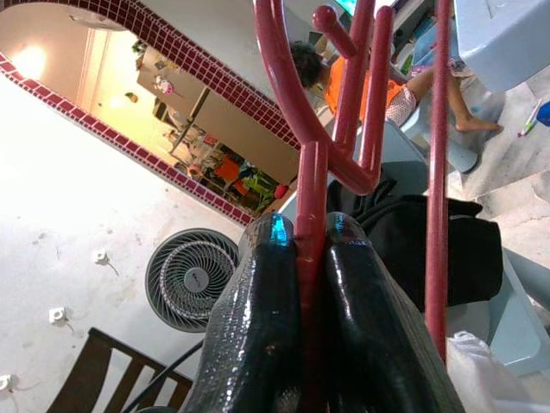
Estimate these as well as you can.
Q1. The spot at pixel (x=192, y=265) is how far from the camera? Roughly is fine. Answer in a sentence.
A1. It's about 88 cm away.

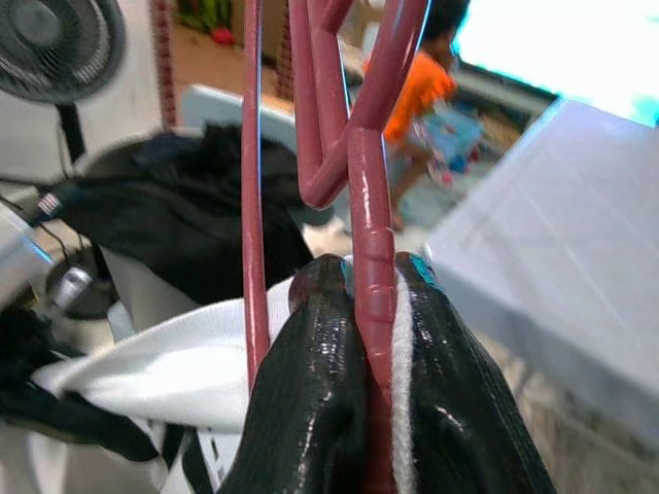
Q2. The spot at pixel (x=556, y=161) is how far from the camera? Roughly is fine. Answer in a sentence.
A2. It's about 57 cm away.

